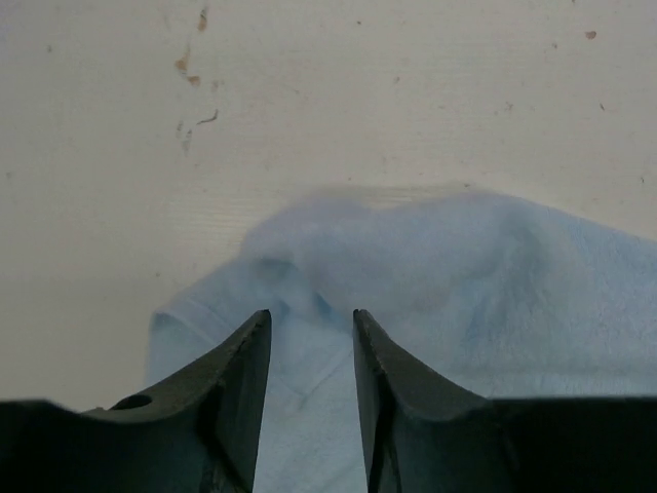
In this picture, how far from the camera is the surface at column 365, row 374? Report lengths in m.
Answer: 0.103m
Quick one: depth of the surface at column 104, row 303? Report lengths in m.
Answer: 0.266m
If you measured straight from the surface at column 365, row 374 to the surface at column 471, row 205 with a ruler, what would you get? Report lengths in m.
Answer: 0.183m
Guess how far the surface at column 293, row 273 is from the lens. Report lengths in m.
Answer: 0.261m
If I'm looking through this camera, how far away is the surface at column 62, row 45? Report lengths in m.
Answer: 0.270m
How far do you reckon the surface at column 62, row 45 is from the surface at column 293, row 273? Report lengths in m.
Answer: 0.222m
Could you estimate how far the surface at column 471, row 205 is from the camera? Report lengths in m.
Answer: 0.257m
distance camera the surface at column 340, row 292
Report lengths in m.
Answer: 0.260m
